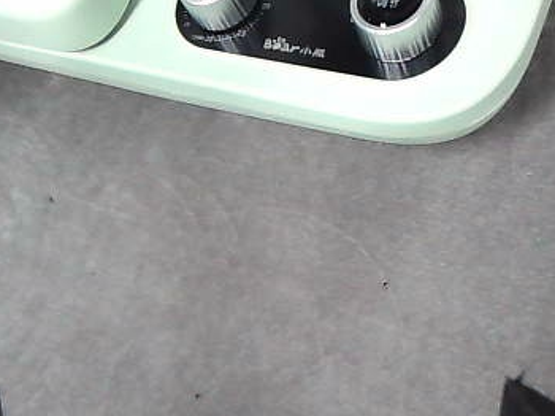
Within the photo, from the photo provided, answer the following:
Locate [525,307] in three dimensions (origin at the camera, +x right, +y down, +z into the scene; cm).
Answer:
(10.2, 4.1, 29.7)

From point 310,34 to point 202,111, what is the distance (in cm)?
9.6

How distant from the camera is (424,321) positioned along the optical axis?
308 mm

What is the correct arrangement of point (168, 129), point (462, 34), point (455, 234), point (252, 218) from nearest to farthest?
point (462, 34) < point (455, 234) < point (252, 218) < point (168, 129)

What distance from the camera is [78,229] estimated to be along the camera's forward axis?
0.387 meters

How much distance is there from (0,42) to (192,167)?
119 mm

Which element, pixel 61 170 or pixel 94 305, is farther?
pixel 61 170

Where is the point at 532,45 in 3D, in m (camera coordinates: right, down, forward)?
(0.099, -0.063, 0.286)

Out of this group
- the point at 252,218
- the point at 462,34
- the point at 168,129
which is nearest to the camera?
the point at 462,34

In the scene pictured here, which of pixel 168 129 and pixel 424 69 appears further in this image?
pixel 168 129

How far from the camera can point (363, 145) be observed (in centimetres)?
34.7

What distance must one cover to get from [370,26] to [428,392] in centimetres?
15.0

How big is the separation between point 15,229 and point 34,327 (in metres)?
0.062

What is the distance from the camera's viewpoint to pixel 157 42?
340 millimetres

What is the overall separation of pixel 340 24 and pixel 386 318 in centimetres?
12.8

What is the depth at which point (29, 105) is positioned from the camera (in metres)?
0.431

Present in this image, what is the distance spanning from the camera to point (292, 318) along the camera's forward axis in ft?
1.077

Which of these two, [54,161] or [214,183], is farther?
[54,161]

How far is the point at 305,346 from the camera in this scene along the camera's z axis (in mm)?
321

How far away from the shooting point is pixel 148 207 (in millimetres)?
376

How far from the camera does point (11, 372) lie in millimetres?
369

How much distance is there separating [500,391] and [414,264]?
0.064 m

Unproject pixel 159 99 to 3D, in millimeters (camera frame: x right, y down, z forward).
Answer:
(-66, -61, 399)
